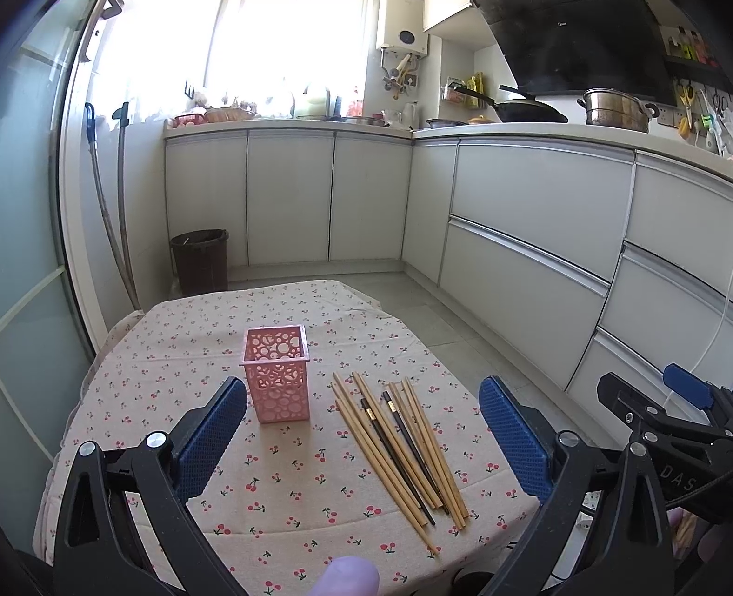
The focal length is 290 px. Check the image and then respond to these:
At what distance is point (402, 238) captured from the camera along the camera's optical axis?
60.50 inches

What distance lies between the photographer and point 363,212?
140.7 cm

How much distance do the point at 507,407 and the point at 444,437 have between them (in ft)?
0.932

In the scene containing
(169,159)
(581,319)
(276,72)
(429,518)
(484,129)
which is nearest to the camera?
(429,518)

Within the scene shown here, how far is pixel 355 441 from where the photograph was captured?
0.317m

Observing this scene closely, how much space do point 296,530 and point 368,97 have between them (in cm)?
211.5

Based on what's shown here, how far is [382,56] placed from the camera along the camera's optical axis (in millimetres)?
1449

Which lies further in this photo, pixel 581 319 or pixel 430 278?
pixel 430 278

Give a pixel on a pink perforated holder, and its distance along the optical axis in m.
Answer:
(277, 374), 0.299 m

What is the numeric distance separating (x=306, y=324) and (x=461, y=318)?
0.835 m

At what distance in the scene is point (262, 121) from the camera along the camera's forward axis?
1.044 meters

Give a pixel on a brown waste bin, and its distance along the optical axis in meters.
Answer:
[200, 262], 0.972 meters

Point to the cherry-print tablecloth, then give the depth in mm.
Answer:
[281,490], 245 mm

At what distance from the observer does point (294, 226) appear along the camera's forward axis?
132.2cm

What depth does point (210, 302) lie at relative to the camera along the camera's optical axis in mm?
595

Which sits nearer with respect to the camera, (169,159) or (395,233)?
(169,159)

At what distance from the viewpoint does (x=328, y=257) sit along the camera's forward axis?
4.773 ft

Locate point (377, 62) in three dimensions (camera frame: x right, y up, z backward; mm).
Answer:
(77, 1617, -1475)

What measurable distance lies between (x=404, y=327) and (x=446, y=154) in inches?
34.39

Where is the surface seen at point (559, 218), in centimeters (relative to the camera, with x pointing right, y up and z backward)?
(52.4, 21.6, -63.2)
